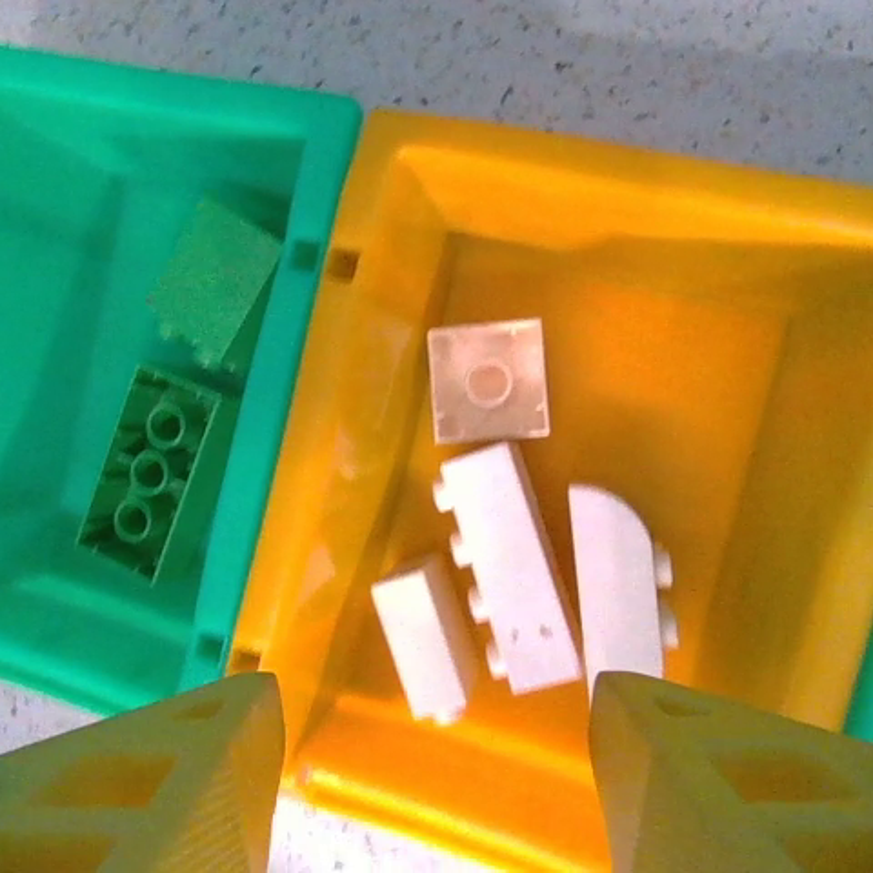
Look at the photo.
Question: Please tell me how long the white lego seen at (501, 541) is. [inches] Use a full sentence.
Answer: At full length, the white lego seen at (501, 541) measures close to 2.5 in.

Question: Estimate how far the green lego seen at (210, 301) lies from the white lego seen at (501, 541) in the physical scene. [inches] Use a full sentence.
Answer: distance from the white lego seen at (501, 541) to the green lego seen at (210, 301) is roughly 4.2 in

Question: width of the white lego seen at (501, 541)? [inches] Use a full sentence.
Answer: The white lego seen at (501, 541) has a width of 0.8 in.

